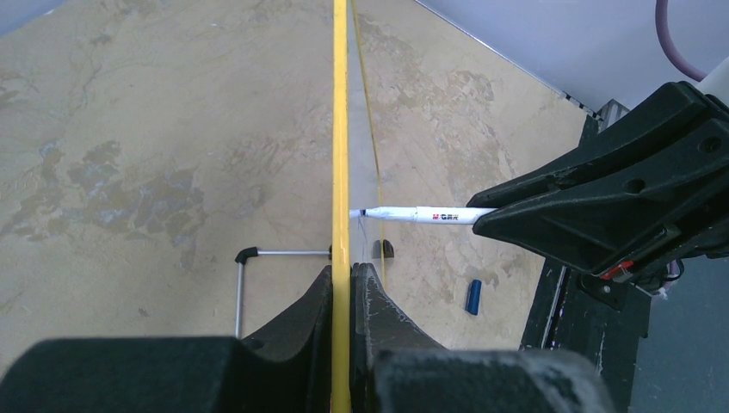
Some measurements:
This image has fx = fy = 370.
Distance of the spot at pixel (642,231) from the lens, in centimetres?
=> Maybe 19.5 centimetres.
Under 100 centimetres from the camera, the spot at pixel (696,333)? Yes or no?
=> Yes.
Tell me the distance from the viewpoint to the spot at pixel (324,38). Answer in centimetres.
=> It's 55.7 centimetres away.
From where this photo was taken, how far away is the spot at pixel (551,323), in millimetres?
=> The camera is 457 millimetres from the spot at pixel (551,323).
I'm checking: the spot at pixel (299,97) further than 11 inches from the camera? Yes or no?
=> Yes.
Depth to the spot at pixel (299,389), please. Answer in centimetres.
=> Approximately 6.7 centimetres.
